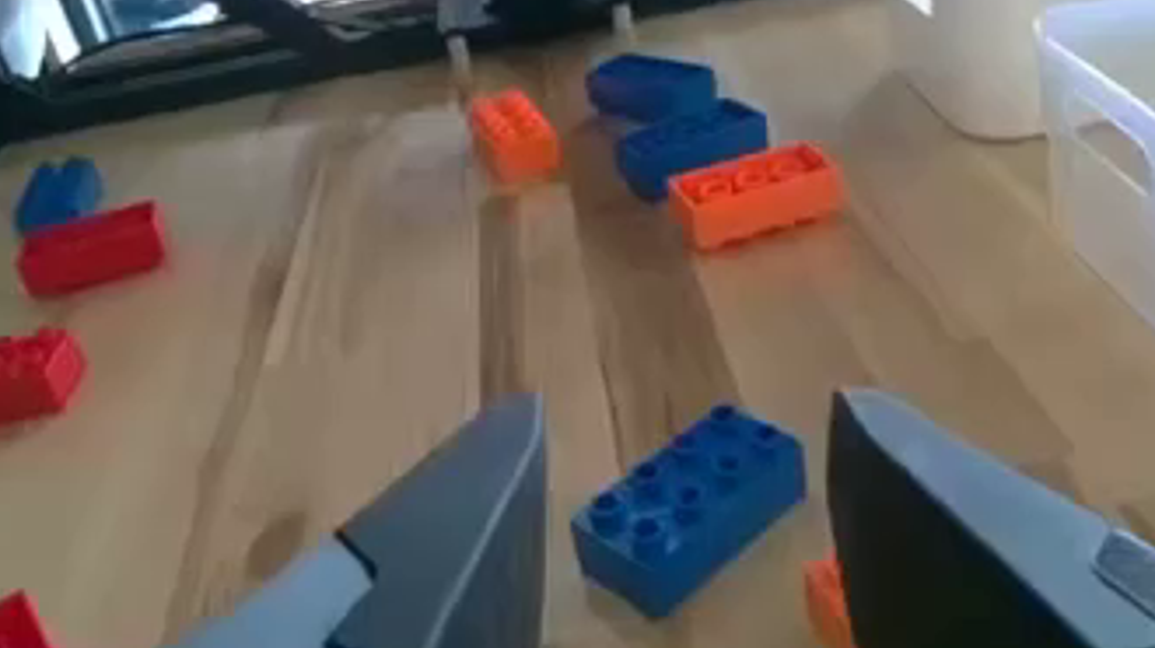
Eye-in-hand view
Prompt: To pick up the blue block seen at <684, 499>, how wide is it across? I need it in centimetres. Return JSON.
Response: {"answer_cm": 3.7}

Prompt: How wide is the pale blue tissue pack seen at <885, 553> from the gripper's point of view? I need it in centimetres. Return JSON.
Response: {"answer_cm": null}

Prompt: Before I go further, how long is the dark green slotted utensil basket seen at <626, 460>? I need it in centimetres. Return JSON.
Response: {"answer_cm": null}

